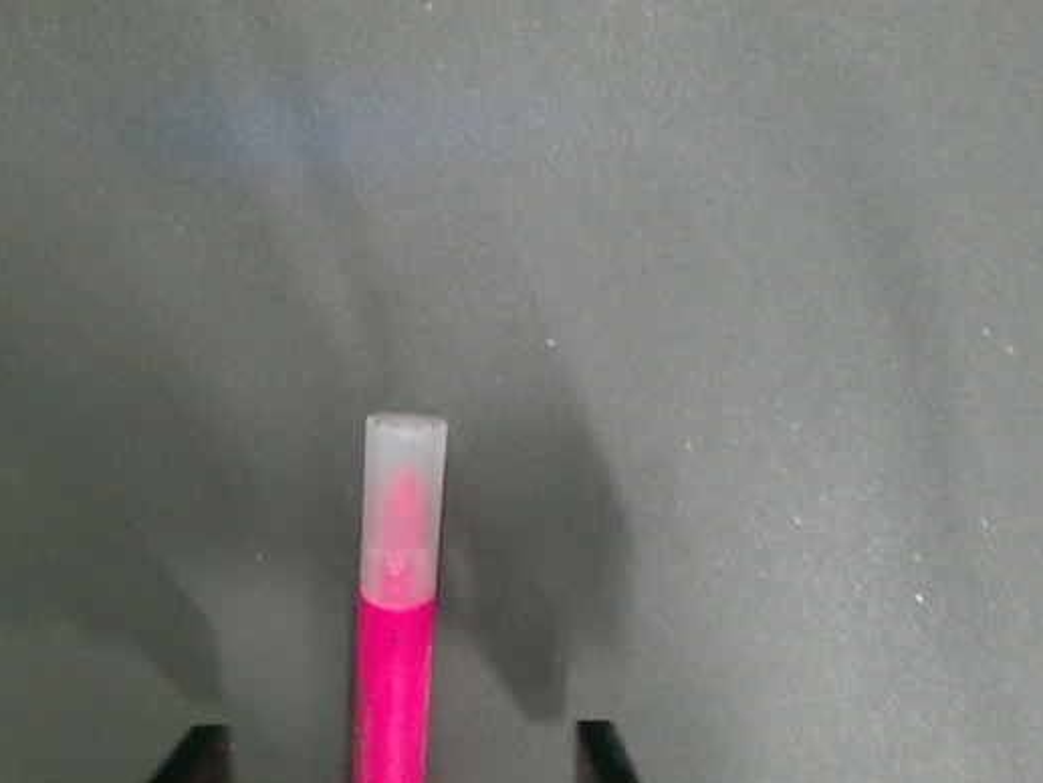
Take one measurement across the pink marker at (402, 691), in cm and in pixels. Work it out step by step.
Physical span ≈ 1.5 cm
Endpoints: (358, 689), (429, 693)
Span in the image = sqrt((429 - 358)^2 + (693 - 689)^2) = 71 px
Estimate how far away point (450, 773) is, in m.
0.174
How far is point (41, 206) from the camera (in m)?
0.144
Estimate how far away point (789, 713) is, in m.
0.163
